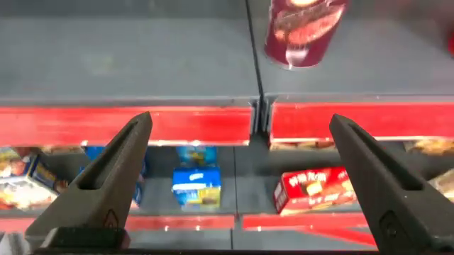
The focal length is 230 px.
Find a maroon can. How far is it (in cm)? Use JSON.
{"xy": [301, 29], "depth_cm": 20.4}
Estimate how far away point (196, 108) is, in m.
0.216
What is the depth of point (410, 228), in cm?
7.0
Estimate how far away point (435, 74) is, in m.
0.236
